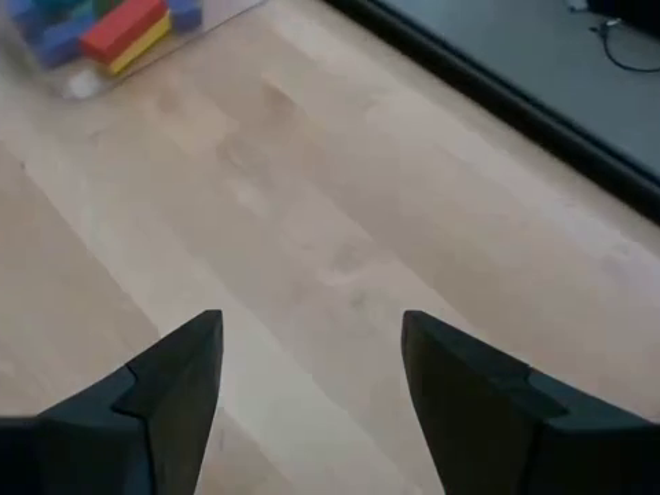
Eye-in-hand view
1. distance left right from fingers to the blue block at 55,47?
17.9 centimetres to the left.
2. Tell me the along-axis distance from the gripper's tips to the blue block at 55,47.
27.6 centimetres.
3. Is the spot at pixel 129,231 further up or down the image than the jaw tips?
Up.
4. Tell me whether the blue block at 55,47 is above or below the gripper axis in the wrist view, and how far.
8.2 centimetres up.
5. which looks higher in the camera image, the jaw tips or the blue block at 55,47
The blue block at 55,47.
